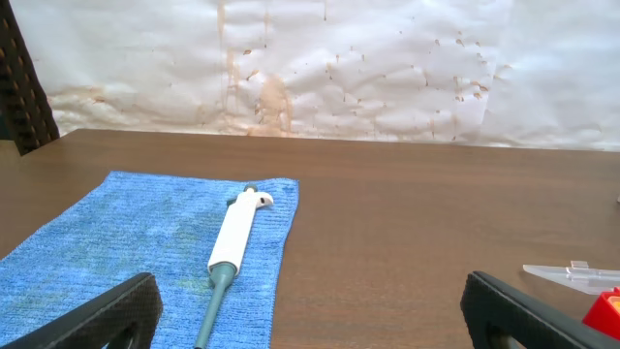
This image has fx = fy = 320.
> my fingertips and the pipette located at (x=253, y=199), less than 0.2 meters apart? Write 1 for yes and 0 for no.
0
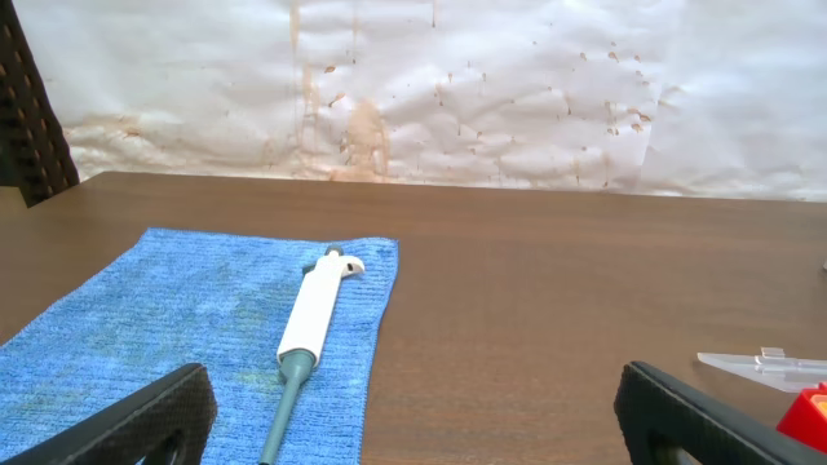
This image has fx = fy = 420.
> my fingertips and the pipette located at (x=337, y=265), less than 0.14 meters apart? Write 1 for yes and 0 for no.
0
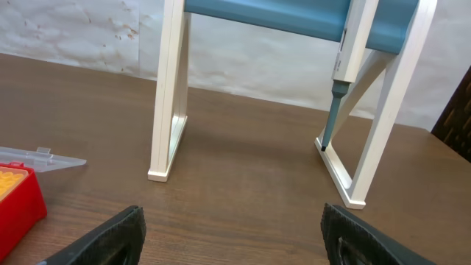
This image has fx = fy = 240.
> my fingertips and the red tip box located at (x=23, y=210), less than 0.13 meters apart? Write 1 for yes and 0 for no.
0
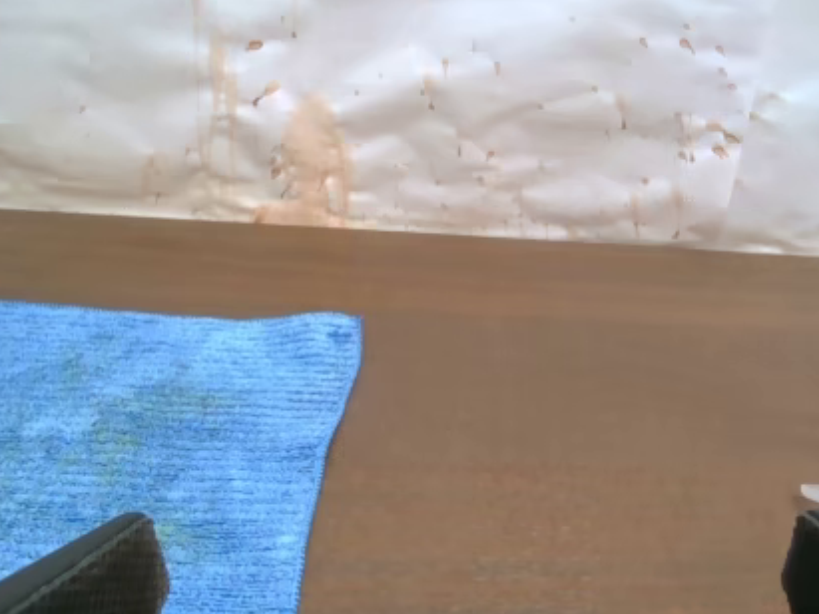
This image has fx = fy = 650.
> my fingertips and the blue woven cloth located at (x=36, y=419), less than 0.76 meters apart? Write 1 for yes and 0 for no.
1
